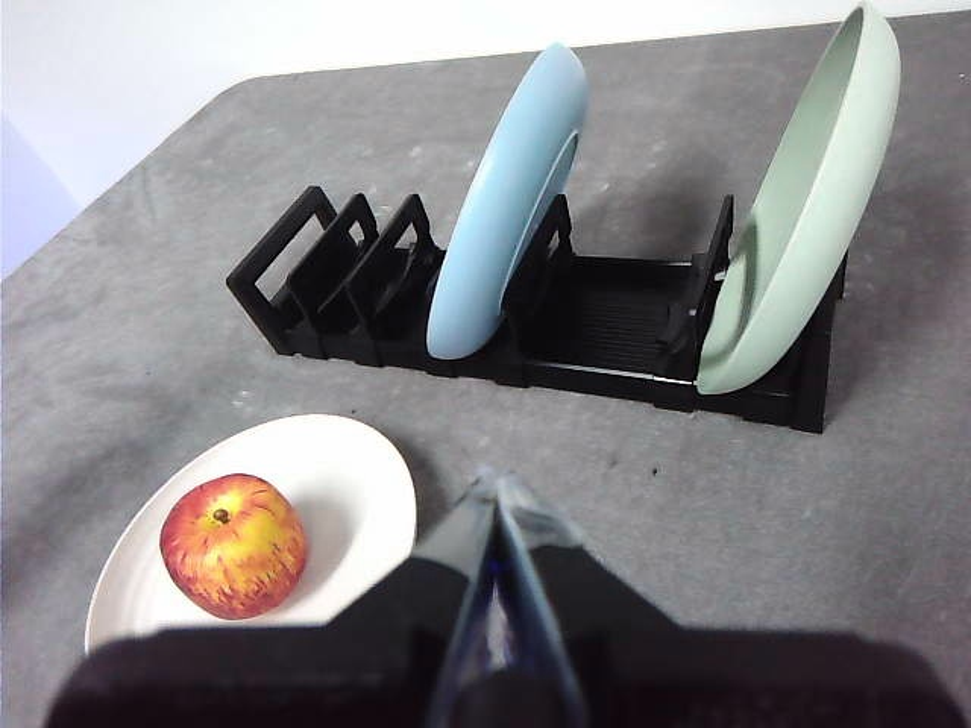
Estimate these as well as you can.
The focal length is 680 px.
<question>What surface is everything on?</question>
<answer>Everything is on a dark gray, cloth-like surface.</answer>
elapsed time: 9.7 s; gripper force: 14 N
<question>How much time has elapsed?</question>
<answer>The elapsed time is 9.7 s.</answer>
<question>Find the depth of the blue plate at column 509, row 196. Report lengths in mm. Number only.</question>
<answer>330</answer>
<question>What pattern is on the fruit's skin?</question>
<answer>Red streaks over yellow</answer>
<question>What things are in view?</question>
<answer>There is a red and yellow apple on a white plate, a black rack holding a blue dish and a pale green dish, and part of a gripper.</answer>
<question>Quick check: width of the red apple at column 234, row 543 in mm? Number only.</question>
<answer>79</answer>
